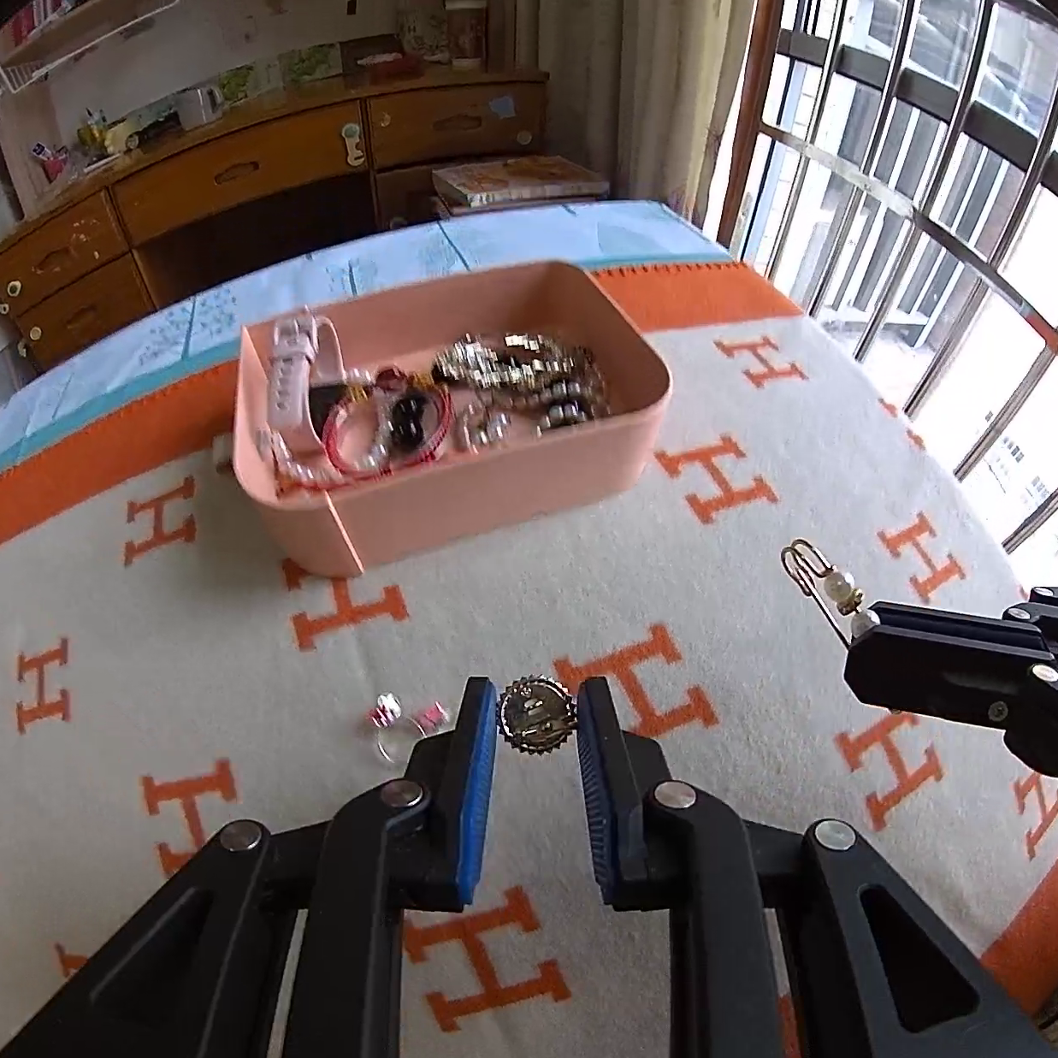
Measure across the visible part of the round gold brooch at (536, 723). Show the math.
Physical size ≈ 2.0 cm
Edges: (534, 755), (540, 675)
Apparent size = √((540 - 534)² + (755 - 675)²) = 80 px
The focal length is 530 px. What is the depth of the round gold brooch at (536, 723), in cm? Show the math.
Distance from the camera = focal length · physical size / apparent size = 530 · 2.0 / 80 = 13.2 cm
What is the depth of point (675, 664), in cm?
18.7
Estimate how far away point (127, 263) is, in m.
0.67
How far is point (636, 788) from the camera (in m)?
0.08
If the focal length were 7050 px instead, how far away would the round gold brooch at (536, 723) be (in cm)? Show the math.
Distance from the camera = focal length · physical size / apparent size = 7050 · 2.0 / 80 = 176.2 cm
